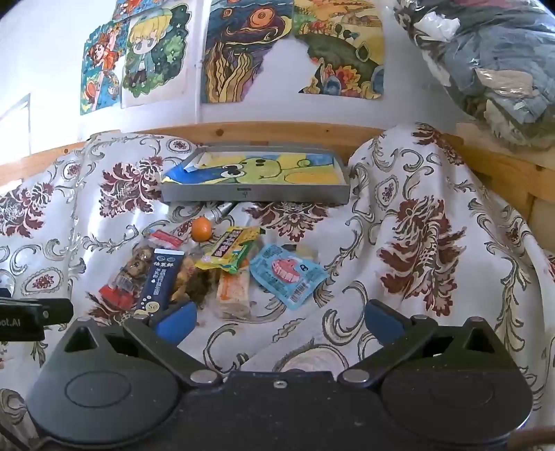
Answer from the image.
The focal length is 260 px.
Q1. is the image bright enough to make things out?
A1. Yes, the scene is brightly lit and the objects are easy to make out.

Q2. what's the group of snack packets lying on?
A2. They're lying on a pale cloth with a dark red and grey floral pattern.

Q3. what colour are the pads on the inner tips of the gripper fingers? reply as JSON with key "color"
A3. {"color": "blue"}

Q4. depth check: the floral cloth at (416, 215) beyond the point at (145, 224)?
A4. Nope

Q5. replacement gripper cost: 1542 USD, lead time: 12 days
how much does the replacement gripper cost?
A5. 1542 USD

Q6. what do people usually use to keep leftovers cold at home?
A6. A refrigerator

